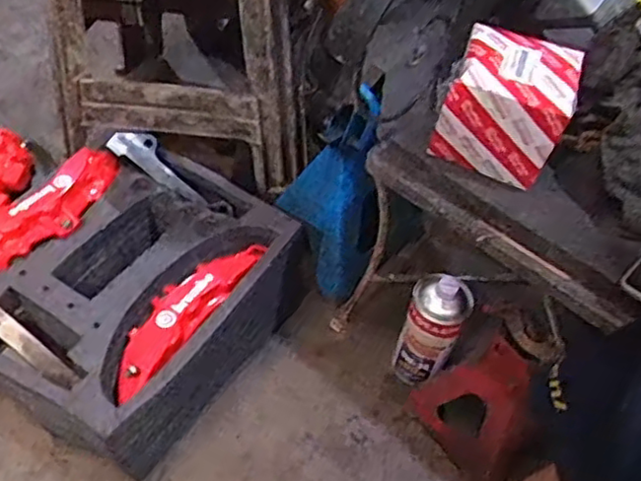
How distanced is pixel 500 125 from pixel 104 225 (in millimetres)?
615

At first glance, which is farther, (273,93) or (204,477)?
(273,93)

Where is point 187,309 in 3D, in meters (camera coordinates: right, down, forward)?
(-0.180, 0.094, 0.898)

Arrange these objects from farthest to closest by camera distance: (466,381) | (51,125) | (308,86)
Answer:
(51,125) → (308,86) → (466,381)

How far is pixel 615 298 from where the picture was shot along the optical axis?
705 millimetres

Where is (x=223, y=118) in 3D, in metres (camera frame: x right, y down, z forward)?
(-0.159, -0.199, 1.084)

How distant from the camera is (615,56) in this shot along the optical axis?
81.4 centimetres

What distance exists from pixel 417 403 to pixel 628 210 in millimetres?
423

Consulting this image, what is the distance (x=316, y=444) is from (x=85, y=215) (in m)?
0.493

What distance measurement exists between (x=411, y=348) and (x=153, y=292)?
1.266 feet

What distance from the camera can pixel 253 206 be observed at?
0.992 m

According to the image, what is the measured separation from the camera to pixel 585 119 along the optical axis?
2.729ft

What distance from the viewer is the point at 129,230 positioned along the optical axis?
1013 millimetres

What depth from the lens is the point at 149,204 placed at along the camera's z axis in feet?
3.292

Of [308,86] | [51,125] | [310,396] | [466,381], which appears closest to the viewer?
[466,381]

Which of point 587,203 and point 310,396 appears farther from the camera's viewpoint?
point 310,396

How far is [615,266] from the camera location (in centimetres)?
71.5

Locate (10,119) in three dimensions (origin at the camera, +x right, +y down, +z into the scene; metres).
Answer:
(-0.632, -0.246, 1.352)

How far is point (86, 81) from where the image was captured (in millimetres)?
1080

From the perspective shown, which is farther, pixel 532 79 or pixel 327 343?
pixel 327 343

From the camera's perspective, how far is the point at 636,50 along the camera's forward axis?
0.814 m

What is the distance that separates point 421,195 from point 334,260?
0.347 meters

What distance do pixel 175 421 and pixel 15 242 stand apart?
1.130 ft
